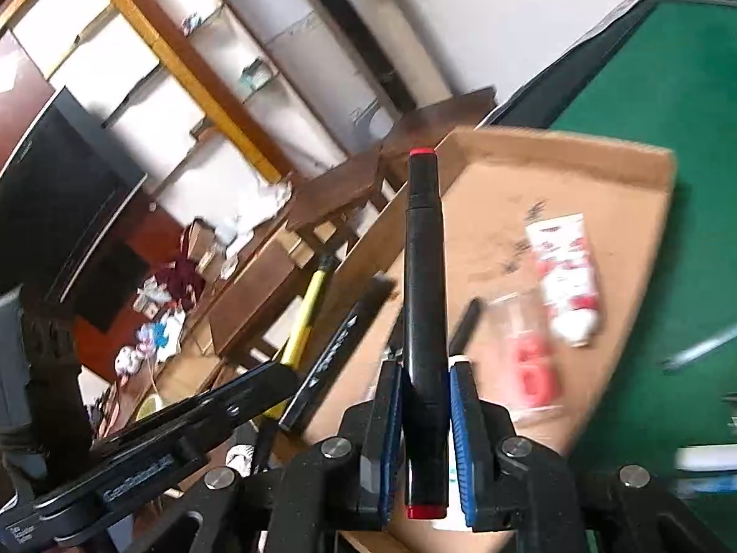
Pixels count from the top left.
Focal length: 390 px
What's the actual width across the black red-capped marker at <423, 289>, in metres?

0.014

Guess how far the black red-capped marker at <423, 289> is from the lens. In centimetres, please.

12.9

